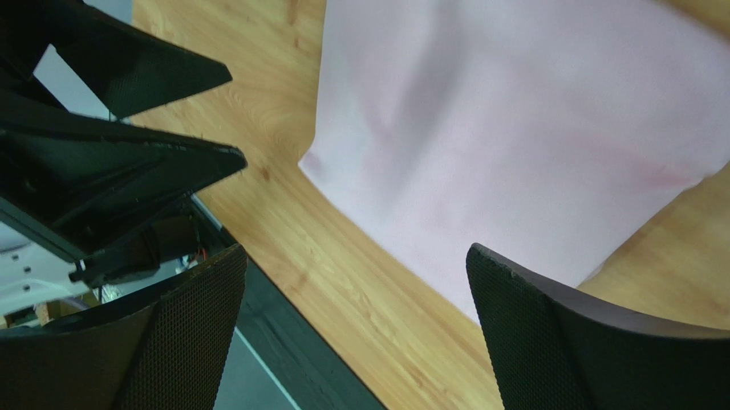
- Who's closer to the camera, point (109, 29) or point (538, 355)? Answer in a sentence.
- I'd say point (538, 355).
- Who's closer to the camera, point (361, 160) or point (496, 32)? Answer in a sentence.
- I'd say point (496, 32).
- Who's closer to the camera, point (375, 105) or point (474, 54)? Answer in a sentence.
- I'd say point (474, 54).
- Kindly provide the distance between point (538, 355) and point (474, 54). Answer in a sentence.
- That's roughly 7.2 inches.
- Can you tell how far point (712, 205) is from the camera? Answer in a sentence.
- It's roughly 7.2 inches from the lens.
